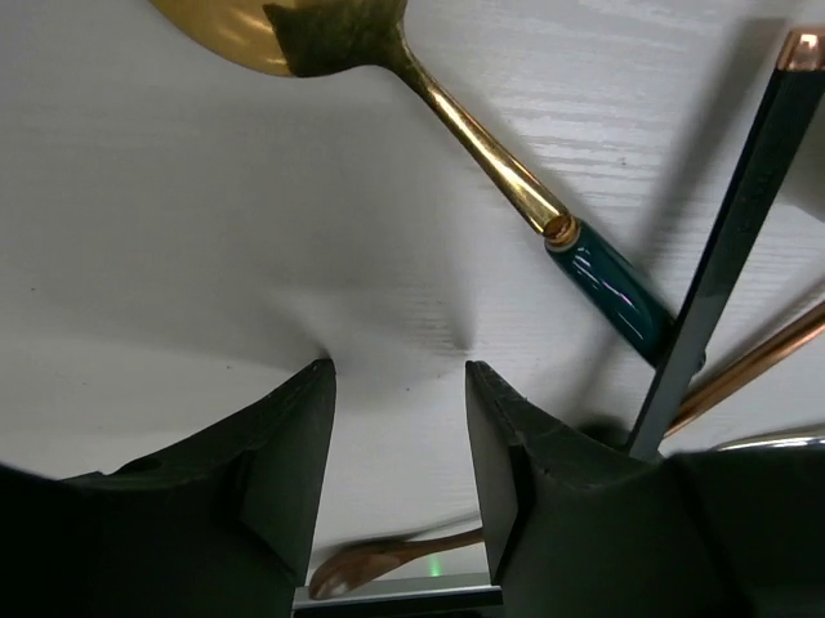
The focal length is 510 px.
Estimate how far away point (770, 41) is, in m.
0.09
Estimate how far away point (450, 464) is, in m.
0.20
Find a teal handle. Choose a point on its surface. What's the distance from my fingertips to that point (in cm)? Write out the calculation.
Where the fingertips would meet: pixel (396, 371), depth ≈ 14.9 cm
Teal handle: pixel (609, 280), depth ≈ 12.0 cm
Forward = object depth − fingertip depth = 12.0 − 14.9 = -2.9 cm
Right of the fingertips ≈ 5.2 cm
Down from the fingertips ≈ -2.5 cm
Distance = √(forward² + right² + down²) = √((-2.9)² + 5.2² + (-2.5)²) = 6.5 cm
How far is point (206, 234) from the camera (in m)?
0.11
